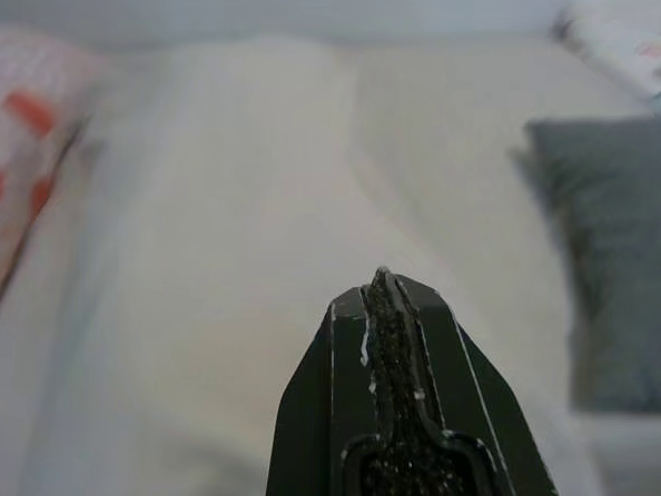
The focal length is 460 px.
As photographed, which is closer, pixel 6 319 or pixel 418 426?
pixel 418 426

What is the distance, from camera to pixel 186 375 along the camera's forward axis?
27.4 cm

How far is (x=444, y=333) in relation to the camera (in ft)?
0.245

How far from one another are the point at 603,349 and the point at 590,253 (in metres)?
0.123

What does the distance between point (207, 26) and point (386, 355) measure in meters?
0.998

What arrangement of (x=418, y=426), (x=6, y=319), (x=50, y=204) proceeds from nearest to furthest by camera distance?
(x=418, y=426) < (x=6, y=319) < (x=50, y=204)

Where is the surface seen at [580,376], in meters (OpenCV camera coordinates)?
(0.242, 0.124, 0.435)

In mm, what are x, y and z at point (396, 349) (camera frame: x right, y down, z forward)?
(11, 16, 73)

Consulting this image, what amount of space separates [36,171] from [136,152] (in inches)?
10.44

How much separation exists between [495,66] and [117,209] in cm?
79.0

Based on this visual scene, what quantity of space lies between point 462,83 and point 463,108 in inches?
3.04

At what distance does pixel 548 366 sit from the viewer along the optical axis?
1.440 ft

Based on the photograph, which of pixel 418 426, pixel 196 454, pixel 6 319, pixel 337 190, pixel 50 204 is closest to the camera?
pixel 418 426

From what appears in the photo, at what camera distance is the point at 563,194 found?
57.8 centimetres

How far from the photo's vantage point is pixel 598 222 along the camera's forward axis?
1.619 feet

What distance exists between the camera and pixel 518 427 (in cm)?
6.2

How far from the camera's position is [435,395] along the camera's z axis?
0.065m

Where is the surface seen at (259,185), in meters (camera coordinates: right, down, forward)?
(-0.056, -0.050, 0.365)

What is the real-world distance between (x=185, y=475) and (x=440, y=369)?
239mm

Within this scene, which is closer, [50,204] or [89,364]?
[89,364]

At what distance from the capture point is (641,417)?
0.402 metres

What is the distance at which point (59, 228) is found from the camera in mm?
569

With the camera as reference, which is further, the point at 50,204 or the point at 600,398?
the point at 50,204
